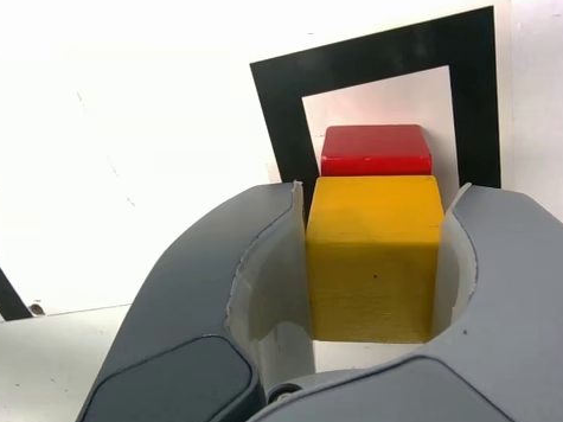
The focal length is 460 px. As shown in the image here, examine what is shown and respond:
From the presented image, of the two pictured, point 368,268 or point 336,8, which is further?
point 336,8

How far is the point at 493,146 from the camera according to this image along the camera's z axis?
0.650 feet

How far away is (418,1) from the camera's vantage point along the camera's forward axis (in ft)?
0.585

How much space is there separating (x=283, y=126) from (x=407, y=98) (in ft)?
0.177

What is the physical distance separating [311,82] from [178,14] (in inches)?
2.36

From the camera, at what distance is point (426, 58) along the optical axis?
18.6 cm

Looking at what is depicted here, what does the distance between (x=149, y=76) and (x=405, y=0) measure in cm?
11.0

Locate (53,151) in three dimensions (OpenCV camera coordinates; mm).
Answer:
(-109, -28, 227)

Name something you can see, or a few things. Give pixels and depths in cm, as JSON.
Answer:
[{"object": "red cube", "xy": [375, 148], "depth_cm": 17.3}]

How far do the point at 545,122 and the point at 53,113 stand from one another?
218 mm

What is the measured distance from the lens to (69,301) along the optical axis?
0.269m

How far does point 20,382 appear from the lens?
1.010ft

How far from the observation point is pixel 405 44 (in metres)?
0.185

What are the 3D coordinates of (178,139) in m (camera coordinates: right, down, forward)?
(-0.047, -0.033, 0.216)

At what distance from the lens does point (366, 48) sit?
0.616 feet

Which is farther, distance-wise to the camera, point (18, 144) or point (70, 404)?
point (70, 404)

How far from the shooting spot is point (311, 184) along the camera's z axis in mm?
217

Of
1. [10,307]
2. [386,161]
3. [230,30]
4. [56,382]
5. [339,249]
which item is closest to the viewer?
[339,249]
